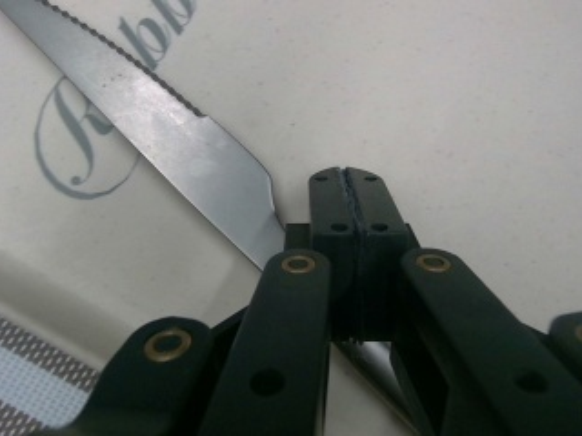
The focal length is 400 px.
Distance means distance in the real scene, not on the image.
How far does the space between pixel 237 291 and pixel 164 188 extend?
3.5 cm

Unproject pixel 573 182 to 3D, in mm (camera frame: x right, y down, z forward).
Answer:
(86, -11, 113)

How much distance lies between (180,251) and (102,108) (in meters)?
0.046

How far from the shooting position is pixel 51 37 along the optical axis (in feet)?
0.379

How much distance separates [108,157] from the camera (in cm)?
11.1

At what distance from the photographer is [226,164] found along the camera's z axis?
0.111 meters

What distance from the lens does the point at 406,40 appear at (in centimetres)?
11.9

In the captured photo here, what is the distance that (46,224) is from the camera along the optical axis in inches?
4.23

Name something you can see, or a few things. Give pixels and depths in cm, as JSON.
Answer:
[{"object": "serrated knife", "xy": [177, 137], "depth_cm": 11.2}]

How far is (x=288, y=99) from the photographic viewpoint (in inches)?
4.53

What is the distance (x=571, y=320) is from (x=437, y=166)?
6.2 cm

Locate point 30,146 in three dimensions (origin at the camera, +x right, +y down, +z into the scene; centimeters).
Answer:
(-7.1, -2.0, 11.1)

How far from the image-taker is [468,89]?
0.117 metres

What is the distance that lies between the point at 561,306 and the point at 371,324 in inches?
2.58

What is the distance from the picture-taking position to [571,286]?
0.355 feet
